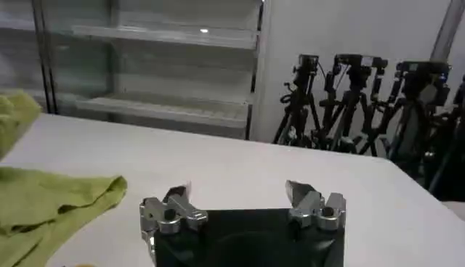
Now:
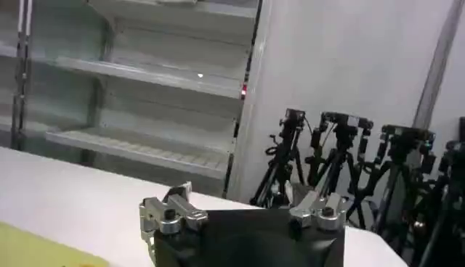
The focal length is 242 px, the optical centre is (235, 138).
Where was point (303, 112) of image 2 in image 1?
[316, 57]
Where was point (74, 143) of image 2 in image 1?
[103, 108]
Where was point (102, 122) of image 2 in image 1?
[122, 86]
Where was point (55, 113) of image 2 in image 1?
[79, 82]
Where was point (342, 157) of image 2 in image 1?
[356, 99]
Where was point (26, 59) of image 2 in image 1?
[45, 31]
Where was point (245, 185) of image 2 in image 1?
[262, 134]
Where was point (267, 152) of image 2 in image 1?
[282, 100]
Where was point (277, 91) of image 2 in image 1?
[289, 38]
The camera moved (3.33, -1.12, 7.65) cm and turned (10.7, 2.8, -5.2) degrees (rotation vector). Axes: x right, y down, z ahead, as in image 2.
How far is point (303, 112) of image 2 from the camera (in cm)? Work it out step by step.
In image 1: (316, 57)
Lens distortion: small
With the camera's turn undone = (316, 57) rotated by (-10.7, -2.8, 5.2) degrees = (305, 112)
Parallax in x = 305 - 303 = 2 px, too small to triangulate
Depth by eye: about 105.3 cm
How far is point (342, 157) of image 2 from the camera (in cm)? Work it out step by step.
In image 1: (356, 99)
Lens distortion: small
With the camera's turn undone = (356, 99) rotated by (-10.7, -2.8, 5.2) degrees = (342, 155)
Parallax in y = 155 - 157 = -2 px, too small to triangulate
Depth by eye: about 116.9 cm
